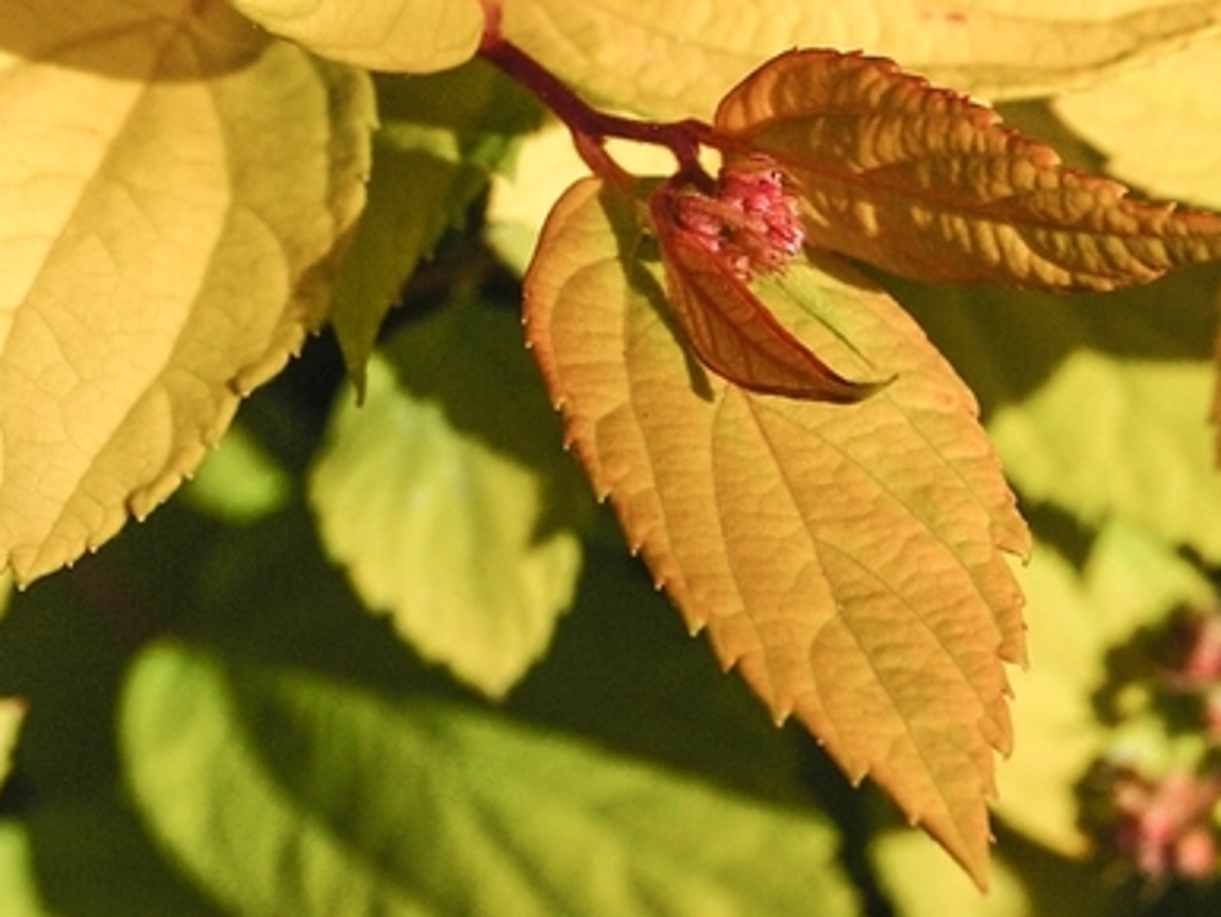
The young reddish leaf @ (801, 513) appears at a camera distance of 15 cm.
